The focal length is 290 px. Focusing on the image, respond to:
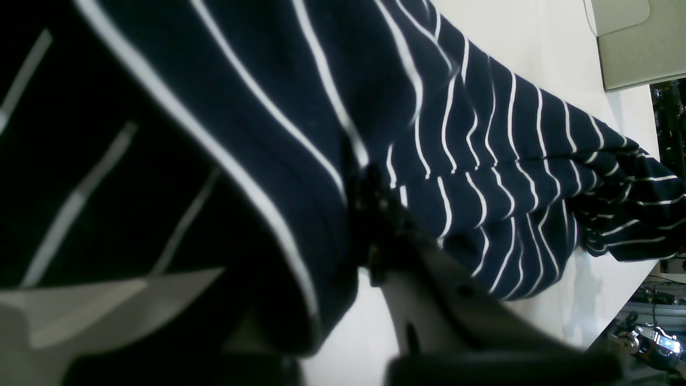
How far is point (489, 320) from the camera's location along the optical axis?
5.4cm

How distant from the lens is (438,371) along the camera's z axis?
37 millimetres

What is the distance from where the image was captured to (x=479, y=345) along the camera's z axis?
50 mm

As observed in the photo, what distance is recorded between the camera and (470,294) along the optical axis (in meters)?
0.061

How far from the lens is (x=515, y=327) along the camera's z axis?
5.3cm
